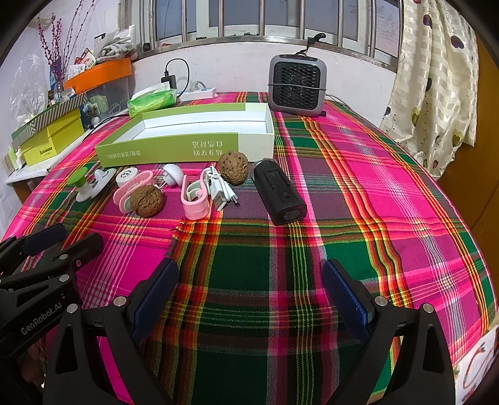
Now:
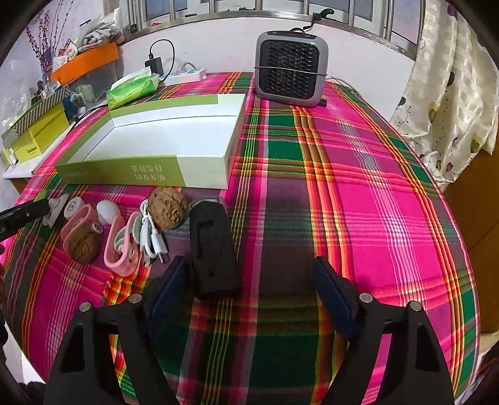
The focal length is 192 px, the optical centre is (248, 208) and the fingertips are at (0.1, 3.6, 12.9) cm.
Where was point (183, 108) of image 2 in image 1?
[214, 113]
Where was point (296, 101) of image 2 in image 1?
[303, 111]
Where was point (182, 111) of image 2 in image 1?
[214, 115]
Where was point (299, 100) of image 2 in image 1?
[305, 110]
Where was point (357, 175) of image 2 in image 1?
[359, 157]
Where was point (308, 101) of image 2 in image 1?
[313, 111]
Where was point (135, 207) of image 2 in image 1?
[193, 175]
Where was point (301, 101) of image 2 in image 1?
[307, 111]
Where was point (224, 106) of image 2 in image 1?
[251, 113]
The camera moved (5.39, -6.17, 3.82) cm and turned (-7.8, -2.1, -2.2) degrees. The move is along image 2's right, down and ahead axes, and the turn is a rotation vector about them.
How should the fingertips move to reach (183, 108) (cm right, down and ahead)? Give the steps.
In image 1: (214, 113)
Lens distortion: too large to triangulate
Depth ≈ 23.9 cm
Right of the camera ≈ -9.4 cm
Down from the camera ≈ -14.6 cm
Offset = (right, down, depth) - fingertips = (-9.4, -14.6, 23.9) - (0.1, 3.6, 12.9) = (-9.5, -18.2, 11.0) cm
Is that point where the fingertips would close? no
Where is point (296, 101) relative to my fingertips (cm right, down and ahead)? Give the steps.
In image 1: (303, 111)
Lens distortion: too large to triangulate
Depth ≈ 27.2 cm
Right of the camera ≈ 7.8 cm
Down from the camera ≈ -17.6 cm
Offset = (right, down, depth) - fingertips = (7.8, -17.6, 27.2) - (0.1, 3.6, 12.9) = (7.7, -21.2, 14.3) cm
Is that point where the fingertips would close? no
